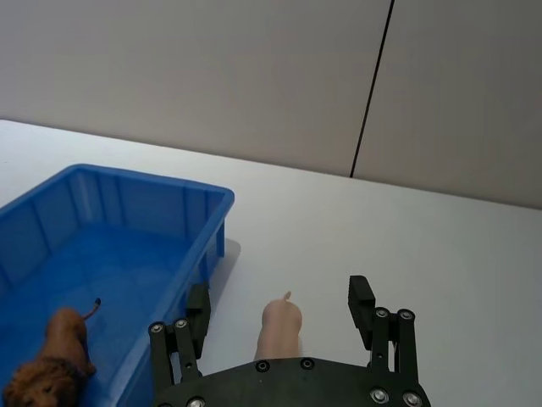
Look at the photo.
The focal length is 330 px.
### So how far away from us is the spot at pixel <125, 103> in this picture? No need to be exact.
It's 22 in away.

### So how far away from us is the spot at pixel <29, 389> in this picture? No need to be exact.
It's 7 in away.

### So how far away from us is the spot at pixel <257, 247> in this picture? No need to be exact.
It's 15 in away.

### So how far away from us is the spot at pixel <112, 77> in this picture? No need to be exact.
It's 21 in away.

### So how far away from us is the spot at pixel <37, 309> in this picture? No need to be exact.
It's 11 in away.

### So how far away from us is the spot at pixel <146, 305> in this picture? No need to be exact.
It's 12 in away.

